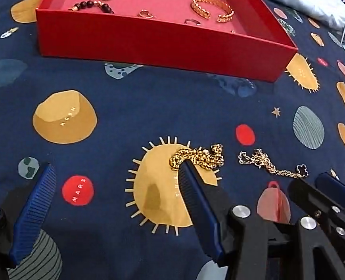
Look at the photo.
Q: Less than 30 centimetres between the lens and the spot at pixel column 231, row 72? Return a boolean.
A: True
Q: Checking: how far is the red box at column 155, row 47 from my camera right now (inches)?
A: About 7.3 inches
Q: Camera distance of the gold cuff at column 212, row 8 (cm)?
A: About 29.7 centimetres
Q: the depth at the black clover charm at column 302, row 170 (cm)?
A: About 20.4 centimetres
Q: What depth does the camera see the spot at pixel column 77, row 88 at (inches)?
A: About 6.8 inches
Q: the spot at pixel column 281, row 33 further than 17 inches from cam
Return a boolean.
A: False
